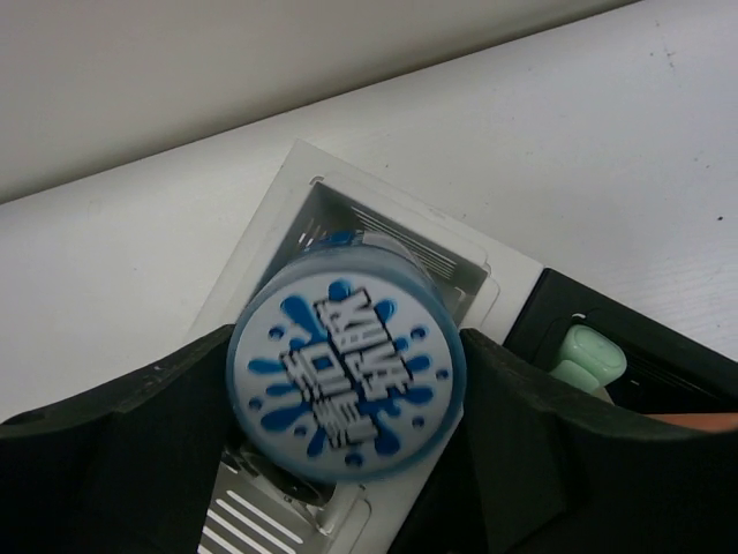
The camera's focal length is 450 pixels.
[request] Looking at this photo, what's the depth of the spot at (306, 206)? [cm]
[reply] The camera is 17.3 centimeters from the spot at (306, 206).
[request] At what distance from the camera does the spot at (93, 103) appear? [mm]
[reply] It's 267 millimeters away.
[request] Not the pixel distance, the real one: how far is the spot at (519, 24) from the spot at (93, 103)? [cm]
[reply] roughly 27.3 centimeters
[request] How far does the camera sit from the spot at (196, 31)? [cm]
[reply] The camera is 23.4 centimeters from the spot at (196, 31).
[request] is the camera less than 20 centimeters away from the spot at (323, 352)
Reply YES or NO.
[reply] YES
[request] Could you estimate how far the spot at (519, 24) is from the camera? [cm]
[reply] Maybe 29.5 centimeters.
